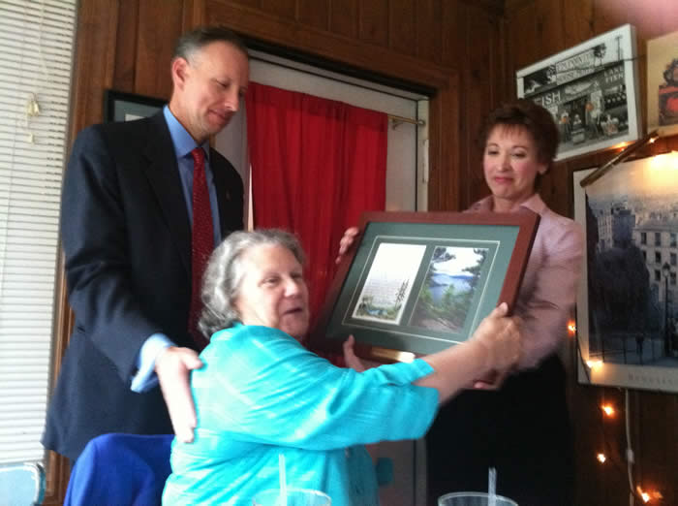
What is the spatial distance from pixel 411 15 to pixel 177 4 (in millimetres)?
1106

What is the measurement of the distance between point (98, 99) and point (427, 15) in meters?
1.58

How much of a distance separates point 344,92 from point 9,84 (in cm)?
132

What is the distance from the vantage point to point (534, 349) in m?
1.44

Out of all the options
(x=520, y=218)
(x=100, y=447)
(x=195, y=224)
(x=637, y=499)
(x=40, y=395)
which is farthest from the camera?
(x=637, y=499)

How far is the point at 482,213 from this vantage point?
1316 millimetres

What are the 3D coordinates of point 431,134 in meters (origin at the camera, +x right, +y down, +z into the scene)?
(0.44, -0.56, 2.83)

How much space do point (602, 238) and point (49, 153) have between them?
2.10m

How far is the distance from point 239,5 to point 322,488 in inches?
72.8

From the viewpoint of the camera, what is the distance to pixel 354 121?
262 centimetres

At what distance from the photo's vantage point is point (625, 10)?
2523 mm

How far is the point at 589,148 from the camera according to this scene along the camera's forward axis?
2551mm

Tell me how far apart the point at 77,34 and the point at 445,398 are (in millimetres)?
1706

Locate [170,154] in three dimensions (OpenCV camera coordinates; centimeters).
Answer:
(-42, -25, 149)

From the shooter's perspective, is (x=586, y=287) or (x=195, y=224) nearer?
(x=195, y=224)

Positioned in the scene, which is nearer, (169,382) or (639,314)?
(169,382)

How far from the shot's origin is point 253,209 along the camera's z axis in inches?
91.0

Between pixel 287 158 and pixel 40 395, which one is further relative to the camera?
pixel 287 158

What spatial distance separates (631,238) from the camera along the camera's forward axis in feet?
7.68

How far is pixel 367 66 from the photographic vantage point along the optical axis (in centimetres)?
256

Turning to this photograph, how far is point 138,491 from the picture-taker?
109 centimetres

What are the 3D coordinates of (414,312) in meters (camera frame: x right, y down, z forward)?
(0.17, 0.13, 1.32)

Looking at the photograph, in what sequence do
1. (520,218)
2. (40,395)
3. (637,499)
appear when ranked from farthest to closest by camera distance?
(637,499) > (40,395) > (520,218)
